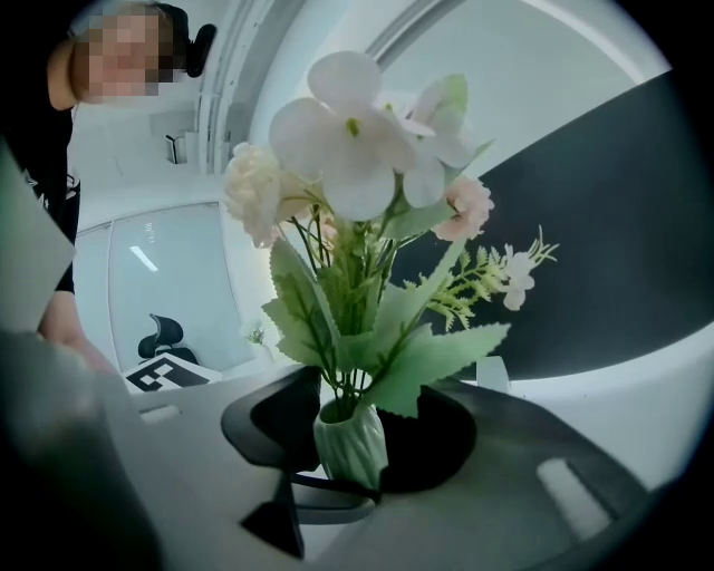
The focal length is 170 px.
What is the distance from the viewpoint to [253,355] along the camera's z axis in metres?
1.24

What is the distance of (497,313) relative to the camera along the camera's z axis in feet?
0.48

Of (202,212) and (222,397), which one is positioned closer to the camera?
(222,397)

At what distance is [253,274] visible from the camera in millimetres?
1389

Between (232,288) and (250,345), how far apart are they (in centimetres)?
51.2

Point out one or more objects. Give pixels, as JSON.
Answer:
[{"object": "stems", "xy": [349, 389]}]

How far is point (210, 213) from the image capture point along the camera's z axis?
51.79 inches

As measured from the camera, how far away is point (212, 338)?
1.12 meters

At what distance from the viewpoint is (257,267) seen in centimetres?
142.0

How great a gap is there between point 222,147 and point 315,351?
2.16m

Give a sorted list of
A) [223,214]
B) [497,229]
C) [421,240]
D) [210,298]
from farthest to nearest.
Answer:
[223,214], [210,298], [421,240], [497,229]

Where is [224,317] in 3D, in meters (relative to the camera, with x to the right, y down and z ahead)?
(-1.087, 0.297, 1.207)

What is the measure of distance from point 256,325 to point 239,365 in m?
0.72

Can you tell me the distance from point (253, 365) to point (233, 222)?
4.377ft

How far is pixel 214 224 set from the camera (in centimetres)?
132.3

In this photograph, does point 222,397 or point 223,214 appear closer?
point 222,397

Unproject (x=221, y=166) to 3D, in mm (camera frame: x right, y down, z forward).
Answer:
(-1429, -1257, 1323)

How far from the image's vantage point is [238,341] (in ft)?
3.97
